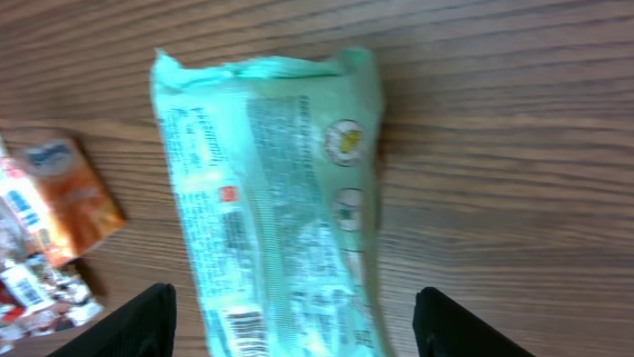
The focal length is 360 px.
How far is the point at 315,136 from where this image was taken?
0.10 m

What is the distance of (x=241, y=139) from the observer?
104 millimetres

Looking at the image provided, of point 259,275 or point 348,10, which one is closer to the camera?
point 259,275

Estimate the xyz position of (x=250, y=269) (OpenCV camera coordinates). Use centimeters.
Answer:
(-2.3, 3.1, 12.3)

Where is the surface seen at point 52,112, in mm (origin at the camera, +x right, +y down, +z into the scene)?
(-191, -47, 248)

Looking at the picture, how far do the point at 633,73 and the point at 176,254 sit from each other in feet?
0.95

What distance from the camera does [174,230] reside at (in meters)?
0.26

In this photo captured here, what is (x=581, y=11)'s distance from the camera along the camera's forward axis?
6.80 inches

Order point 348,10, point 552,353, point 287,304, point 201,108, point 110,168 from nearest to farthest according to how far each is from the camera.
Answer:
point 201,108, point 287,304, point 348,10, point 552,353, point 110,168

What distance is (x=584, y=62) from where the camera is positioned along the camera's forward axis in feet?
0.59

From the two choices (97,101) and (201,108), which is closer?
(201,108)

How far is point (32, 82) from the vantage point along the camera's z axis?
244 mm

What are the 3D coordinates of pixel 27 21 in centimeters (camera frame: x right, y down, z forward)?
(-19.6, -10.6, 23.0)

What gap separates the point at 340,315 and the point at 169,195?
171 millimetres

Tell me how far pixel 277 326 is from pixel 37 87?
0.812 feet

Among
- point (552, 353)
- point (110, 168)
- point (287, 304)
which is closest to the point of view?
point (287, 304)

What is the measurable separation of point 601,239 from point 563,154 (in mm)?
53

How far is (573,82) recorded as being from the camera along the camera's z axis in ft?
0.60

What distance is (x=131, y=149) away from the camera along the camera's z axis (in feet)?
0.80

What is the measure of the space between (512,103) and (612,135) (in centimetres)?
5.0

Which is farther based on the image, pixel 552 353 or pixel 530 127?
pixel 552 353

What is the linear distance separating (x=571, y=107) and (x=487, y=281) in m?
0.11

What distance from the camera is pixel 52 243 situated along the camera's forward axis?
0.703 ft
